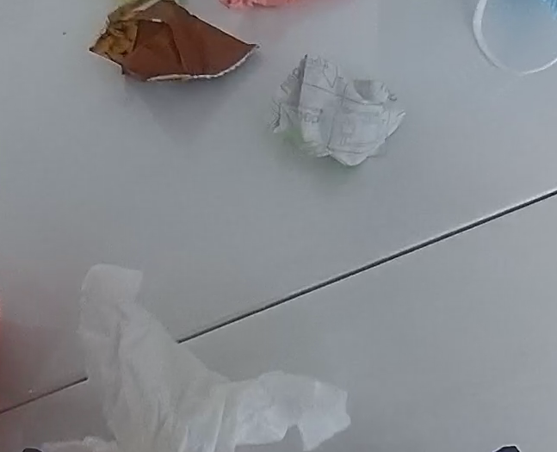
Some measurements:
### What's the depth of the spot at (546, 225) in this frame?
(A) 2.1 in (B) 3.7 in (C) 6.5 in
C

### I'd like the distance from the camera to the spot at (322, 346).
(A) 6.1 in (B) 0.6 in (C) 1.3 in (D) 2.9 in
A

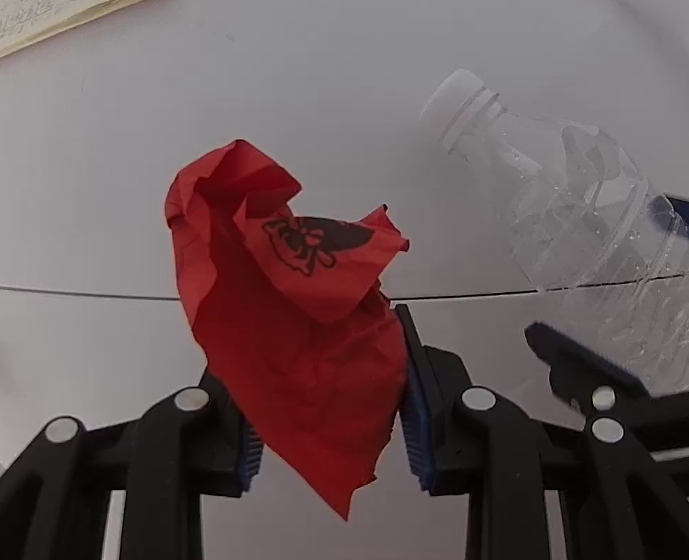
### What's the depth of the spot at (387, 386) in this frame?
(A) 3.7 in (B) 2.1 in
A

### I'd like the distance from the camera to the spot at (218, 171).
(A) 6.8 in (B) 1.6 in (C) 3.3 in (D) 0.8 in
C

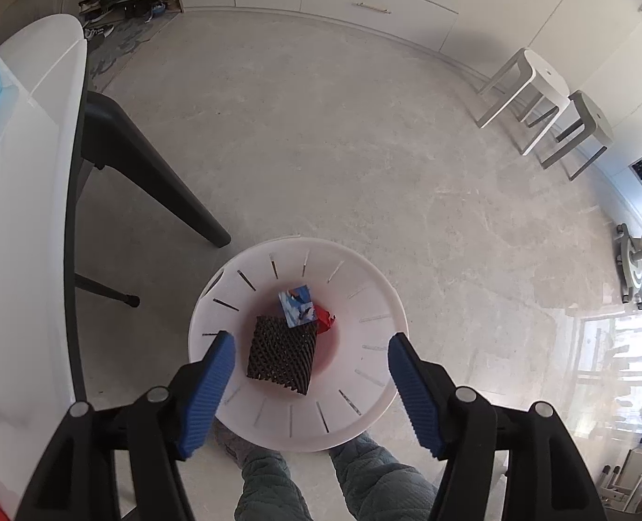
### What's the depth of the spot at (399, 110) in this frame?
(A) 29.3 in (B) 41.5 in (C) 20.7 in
B

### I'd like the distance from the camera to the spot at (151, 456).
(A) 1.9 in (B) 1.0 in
A

